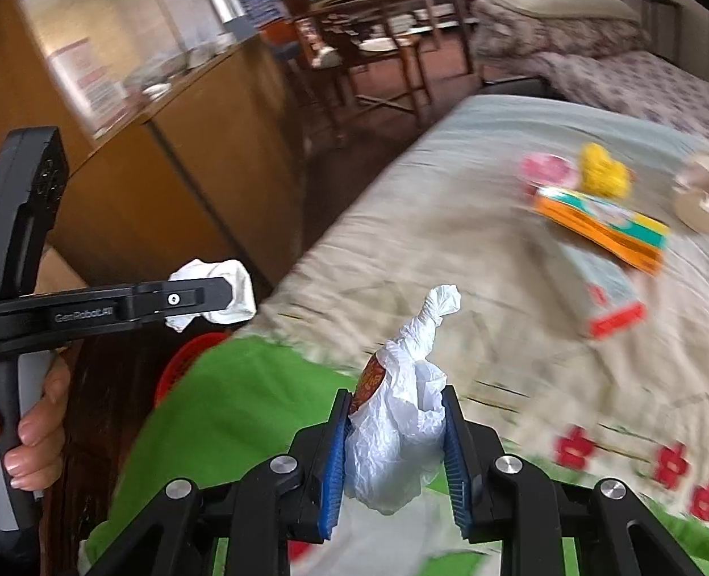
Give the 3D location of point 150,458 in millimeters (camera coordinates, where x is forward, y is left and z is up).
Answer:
(174, 133, -103)

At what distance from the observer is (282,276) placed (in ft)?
3.126

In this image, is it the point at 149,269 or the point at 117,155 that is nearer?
the point at 117,155

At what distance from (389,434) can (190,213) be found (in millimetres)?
700

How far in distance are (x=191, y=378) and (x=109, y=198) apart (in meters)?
0.617

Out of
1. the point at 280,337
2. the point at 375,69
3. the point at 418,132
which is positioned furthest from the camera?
the point at 375,69

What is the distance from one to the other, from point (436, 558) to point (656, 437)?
5.75 inches

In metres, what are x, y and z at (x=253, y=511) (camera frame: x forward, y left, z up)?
(0.060, 0.023, -0.046)

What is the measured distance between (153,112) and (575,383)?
0.719 m

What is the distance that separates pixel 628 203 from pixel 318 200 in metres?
1.222

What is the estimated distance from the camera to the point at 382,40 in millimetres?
1296

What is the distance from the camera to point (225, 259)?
0.766 m

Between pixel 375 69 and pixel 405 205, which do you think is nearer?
pixel 405 205

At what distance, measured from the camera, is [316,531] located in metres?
0.062

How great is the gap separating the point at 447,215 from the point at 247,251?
588 millimetres

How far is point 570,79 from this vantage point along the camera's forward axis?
82.9 centimetres

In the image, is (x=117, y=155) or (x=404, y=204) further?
(x=117, y=155)

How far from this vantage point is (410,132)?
1.489 metres

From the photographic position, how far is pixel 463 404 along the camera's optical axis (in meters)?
0.196

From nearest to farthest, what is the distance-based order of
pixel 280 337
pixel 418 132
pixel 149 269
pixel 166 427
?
pixel 166 427
pixel 280 337
pixel 149 269
pixel 418 132

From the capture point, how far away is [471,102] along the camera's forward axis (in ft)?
1.481

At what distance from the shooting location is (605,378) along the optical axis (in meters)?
0.169

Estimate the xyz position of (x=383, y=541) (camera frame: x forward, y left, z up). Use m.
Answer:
(0.139, -0.011, -0.124)
